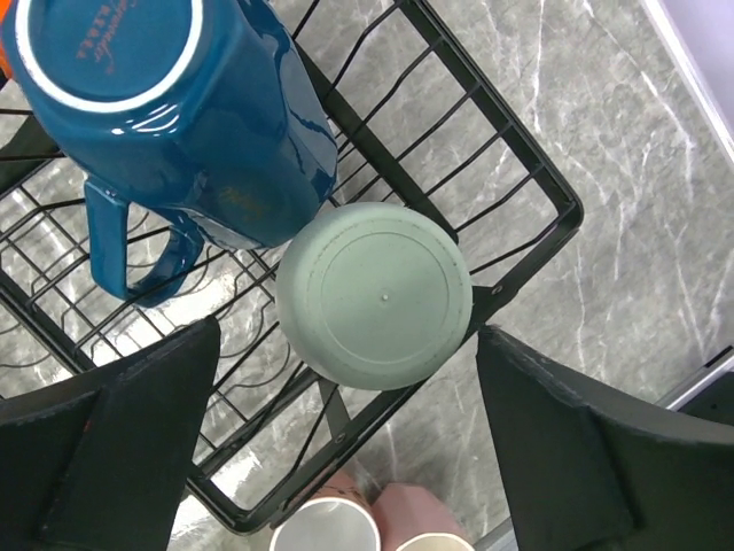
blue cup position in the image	(173, 115)
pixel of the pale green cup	(375, 293)
